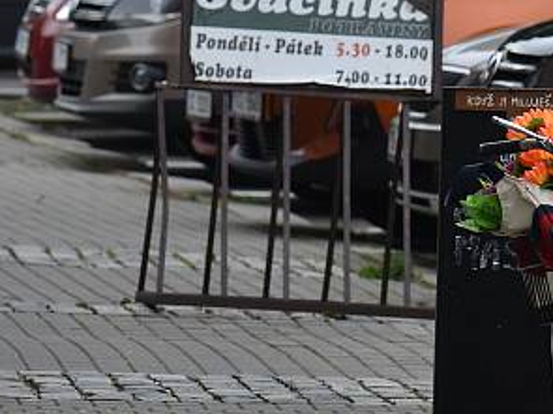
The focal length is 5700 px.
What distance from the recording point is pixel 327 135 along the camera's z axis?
26.6 meters

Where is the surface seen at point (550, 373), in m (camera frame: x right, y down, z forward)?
(0.82, 0.50, 17.10)

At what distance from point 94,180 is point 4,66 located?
11.7 m

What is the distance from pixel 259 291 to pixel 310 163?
357 centimetres

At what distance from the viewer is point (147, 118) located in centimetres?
3357

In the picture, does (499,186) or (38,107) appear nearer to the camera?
(499,186)

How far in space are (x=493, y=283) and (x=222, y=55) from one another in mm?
4833

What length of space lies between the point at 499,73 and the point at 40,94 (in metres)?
12.2

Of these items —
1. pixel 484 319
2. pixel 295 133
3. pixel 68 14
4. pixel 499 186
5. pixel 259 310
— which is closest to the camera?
pixel 499 186

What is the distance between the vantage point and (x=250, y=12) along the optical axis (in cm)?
2204

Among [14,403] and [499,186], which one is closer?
[499,186]

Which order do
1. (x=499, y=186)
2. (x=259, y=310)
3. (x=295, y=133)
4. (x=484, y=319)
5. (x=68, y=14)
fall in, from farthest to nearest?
(x=68, y=14), (x=295, y=133), (x=259, y=310), (x=484, y=319), (x=499, y=186)

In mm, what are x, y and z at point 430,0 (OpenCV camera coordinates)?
(589, -790, 21816)

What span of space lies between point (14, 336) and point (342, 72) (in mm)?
2265

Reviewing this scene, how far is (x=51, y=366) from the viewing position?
1924 cm

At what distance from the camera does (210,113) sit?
27.0 meters

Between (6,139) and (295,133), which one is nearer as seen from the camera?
(295,133)

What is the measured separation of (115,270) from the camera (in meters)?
24.1

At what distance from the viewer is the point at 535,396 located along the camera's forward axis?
17.2m

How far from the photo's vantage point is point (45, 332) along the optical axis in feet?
67.7

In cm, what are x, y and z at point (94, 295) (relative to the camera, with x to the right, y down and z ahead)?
(-72, 35, 2265)

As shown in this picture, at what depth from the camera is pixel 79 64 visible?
3321cm

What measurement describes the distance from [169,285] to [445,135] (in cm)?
580
